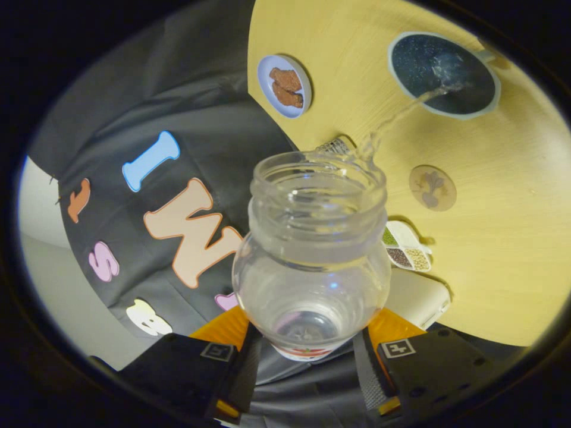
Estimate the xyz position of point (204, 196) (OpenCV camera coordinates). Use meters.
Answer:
(-0.287, -0.072, 0.649)

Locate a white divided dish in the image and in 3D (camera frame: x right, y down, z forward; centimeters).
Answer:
(407,249), at (27.1, 9.2, 37.0)

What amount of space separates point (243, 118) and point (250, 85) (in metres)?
0.190

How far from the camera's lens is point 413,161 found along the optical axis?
9.61 inches

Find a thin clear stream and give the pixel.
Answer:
[393,119]

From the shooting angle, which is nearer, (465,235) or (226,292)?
(465,235)

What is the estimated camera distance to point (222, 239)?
65.0 cm

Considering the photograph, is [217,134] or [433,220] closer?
[433,220]

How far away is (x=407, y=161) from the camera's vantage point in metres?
0.255

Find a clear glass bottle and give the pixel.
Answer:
(314,261)

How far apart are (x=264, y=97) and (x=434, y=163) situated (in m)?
0.500

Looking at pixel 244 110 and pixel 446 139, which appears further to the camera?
pixel 244 110

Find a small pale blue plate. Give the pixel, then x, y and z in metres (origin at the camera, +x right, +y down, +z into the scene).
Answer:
(284, 86), at (-0.013, -0.320, 0.340)

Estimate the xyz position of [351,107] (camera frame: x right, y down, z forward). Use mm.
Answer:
(107, -214, 275)

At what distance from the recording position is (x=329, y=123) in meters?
0.357

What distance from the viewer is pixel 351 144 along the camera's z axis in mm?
332

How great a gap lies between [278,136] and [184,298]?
79.7 cm

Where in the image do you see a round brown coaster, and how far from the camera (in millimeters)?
(432,188), 236 millimeters

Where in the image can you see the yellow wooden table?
(518, 207)

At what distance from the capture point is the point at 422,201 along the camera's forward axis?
274mm

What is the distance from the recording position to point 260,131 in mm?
663

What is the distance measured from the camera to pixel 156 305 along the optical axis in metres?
0.608

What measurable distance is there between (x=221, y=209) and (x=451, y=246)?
663mm
